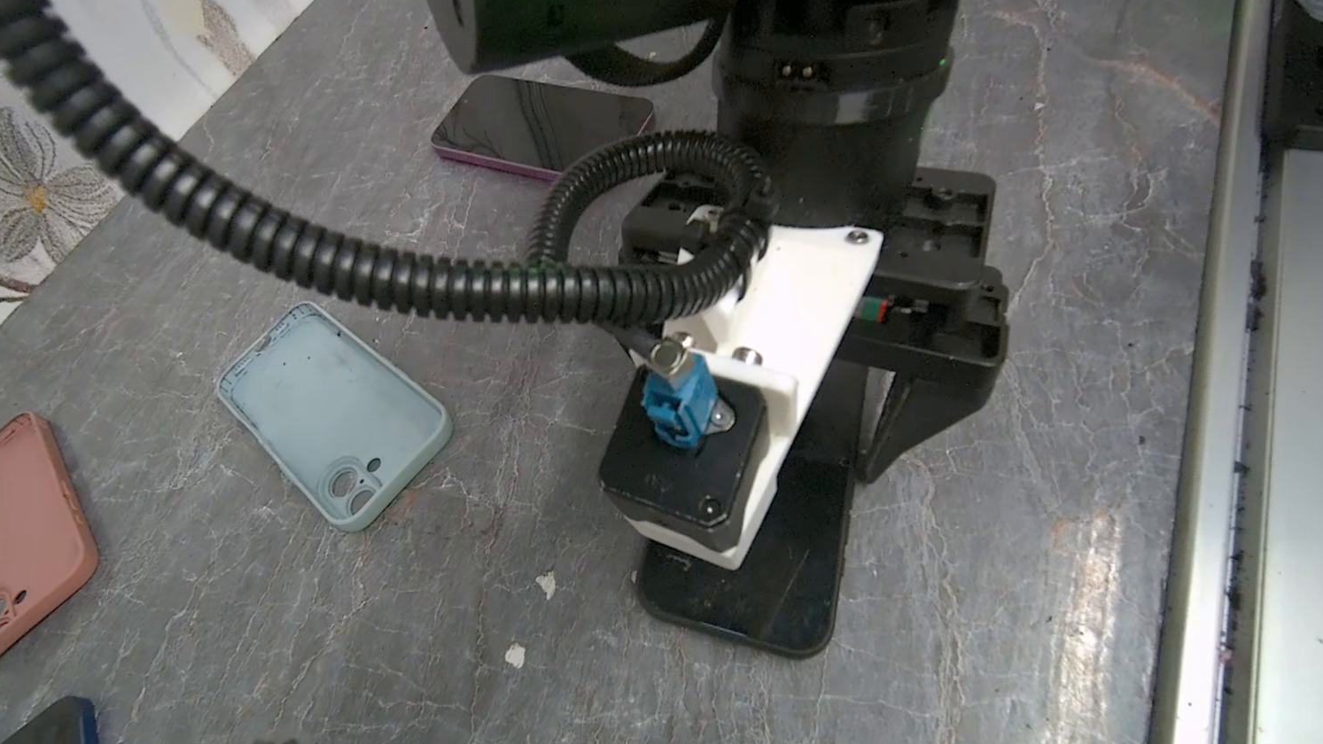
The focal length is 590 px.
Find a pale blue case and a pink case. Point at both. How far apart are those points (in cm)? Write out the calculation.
Pale blue case: at (342, 418), depth ≈ 32.2 cm
Pink case: at (11, 533), depth ≈ 34.0 cm
Difference across the image ≈ 20.7 cm
Depth difference = 34.0 - 32.2 = 1.8 cm
Total distance = sqrt(difference across the image^2 + depth difference^2) = sqrt(20.7^2 + 1.8^2) = 20.8 cm
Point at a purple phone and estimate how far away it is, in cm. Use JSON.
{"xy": [519, 127], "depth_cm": 39.3}
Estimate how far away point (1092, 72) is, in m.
0.31
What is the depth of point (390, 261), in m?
0.09
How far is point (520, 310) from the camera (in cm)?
9.5
